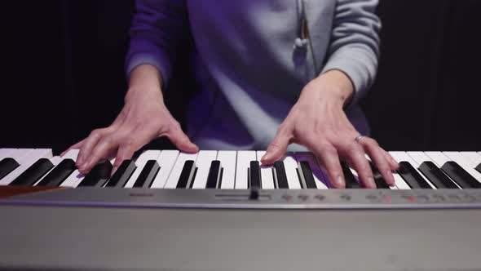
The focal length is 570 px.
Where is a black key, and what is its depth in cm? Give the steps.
Pixel: (33, 173)
Edge pixels: (10, 184), (50, 162)
Apparent size = sqrt((50 - 10)^2 + (184 - 162)^2) = 46 px
Physical size ≈ 5.3 cm
Depth = focal length * physical size / apparent size = 570 * 5.3 / 46 = 65.7 cm
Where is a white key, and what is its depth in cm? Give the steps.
Pixel: (410, 161)
Edge pixels: (389, 152), (435, 187)
Apparent size = sqrt((435 - 389)^2 + (187 - 152)^2) = 58 px
Physical size ≈ 7.2 cm
Depth = focal length * physical size / apparent size = 570 * 7.2 / 58 = 70.8 cm
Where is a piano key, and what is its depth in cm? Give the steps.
Pixel: (432, 171)
Edge pixels: (407, 152), (456, 188)
Apparent size = sqrt((456 - 407)^2 + (188 - 152)^2) = 61 px
Physical size ≈ 7.0 cm
Depth = focal length * physical size / apparent size = 570 * 7.0 / 61 = 65.4 cm
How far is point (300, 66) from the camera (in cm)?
93.2
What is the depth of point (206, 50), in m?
0.939
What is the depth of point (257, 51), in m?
0.931
